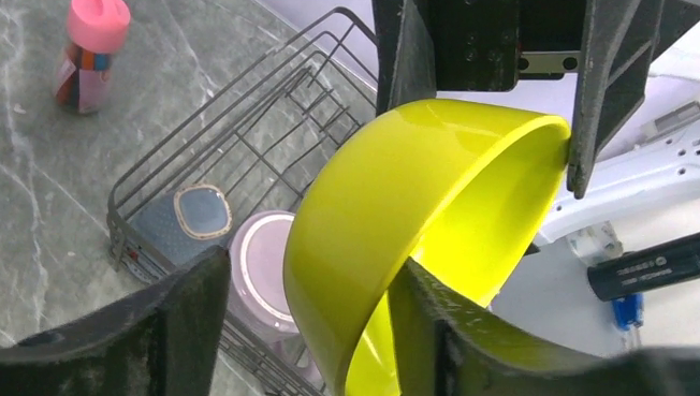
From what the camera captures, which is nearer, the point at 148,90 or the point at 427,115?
the point at 427,115

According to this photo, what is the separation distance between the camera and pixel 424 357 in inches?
3.65

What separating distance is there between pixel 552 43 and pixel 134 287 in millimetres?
360

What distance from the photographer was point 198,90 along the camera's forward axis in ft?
1.71

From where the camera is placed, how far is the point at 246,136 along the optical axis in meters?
0.54

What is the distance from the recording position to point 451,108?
0.433ft

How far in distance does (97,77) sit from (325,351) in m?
0.37

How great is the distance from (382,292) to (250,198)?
1.358 feet

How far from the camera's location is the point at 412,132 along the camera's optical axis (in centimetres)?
12.2

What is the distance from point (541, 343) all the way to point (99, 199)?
41.5cm

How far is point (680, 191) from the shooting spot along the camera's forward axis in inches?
17.93

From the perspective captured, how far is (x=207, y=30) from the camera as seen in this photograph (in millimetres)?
570

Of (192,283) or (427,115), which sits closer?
(192,283)

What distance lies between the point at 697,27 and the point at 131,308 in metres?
0.35

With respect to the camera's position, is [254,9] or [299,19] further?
[299,19]

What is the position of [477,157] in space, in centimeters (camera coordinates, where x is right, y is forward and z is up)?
(2.9, 10.7, 0.9)

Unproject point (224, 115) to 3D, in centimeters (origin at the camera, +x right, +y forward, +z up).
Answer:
(-14.5, 52.9, 9.5)

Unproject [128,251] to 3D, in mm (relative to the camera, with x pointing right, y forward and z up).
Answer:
(-172, 350, -42)

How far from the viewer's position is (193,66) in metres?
0.53

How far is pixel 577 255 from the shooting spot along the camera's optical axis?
89.5cm

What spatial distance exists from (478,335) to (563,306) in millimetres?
800

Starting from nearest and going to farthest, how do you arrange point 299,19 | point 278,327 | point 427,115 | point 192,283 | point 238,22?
point 192,283 < point 427,115 < point 278,327 < point 238,22 < point 299,19

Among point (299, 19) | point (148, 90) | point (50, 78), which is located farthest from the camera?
point (299, 19)
